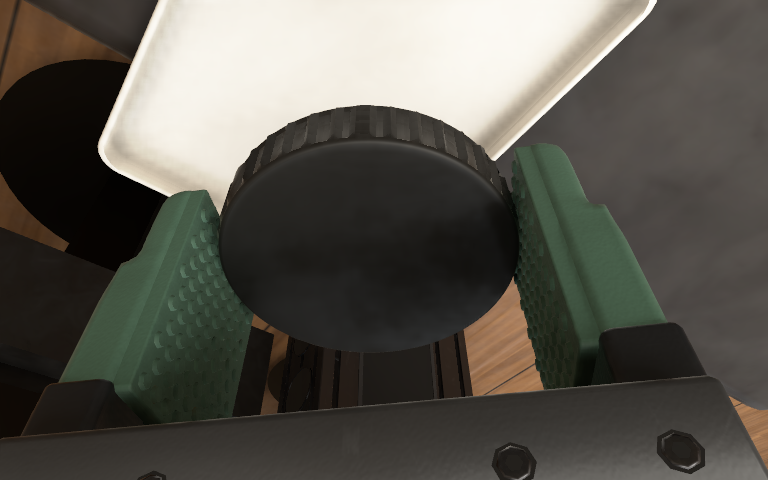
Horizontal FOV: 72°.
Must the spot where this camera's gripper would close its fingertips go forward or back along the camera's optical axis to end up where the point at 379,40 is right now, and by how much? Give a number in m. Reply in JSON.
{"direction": "forward", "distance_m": 0.045}

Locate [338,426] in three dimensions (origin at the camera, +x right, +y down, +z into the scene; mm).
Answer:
(-6, 23, 66)

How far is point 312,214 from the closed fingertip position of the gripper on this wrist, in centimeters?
2.4

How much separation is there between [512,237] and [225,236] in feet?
0.20

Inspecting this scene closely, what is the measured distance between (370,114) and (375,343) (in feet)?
0.21

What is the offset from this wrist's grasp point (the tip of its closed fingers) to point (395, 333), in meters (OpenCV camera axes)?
(0.006, 0.027, 0.007)

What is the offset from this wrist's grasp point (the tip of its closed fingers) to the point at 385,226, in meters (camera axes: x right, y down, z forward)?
(0.004, 0.000, -0.018)

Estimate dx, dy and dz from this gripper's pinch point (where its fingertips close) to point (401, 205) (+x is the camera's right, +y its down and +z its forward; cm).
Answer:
(0.7, -0.4, -2.2)

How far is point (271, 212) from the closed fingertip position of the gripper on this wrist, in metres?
0.03

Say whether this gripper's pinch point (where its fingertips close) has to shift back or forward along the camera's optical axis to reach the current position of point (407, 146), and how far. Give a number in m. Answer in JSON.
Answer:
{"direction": "back", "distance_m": 0.032}

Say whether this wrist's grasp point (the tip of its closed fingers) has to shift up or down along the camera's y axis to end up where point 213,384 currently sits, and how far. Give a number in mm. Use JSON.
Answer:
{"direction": "down", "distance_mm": 33}

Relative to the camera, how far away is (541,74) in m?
0.18

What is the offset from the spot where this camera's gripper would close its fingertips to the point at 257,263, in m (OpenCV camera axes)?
(-0.025, 0.008, -0.011)

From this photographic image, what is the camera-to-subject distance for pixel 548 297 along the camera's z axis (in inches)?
3.65

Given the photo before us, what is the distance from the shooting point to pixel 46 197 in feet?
3.83

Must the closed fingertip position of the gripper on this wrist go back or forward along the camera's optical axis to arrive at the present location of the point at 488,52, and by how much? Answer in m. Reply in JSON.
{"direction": "forward", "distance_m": 0.048}

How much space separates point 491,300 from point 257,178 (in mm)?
63

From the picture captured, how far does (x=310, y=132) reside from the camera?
10.3cm

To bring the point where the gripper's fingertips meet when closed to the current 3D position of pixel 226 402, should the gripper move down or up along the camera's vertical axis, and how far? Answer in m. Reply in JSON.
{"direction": "down", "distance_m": 0.039}

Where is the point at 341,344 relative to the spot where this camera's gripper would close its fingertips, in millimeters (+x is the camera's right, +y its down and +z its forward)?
(-8, 30, 11)
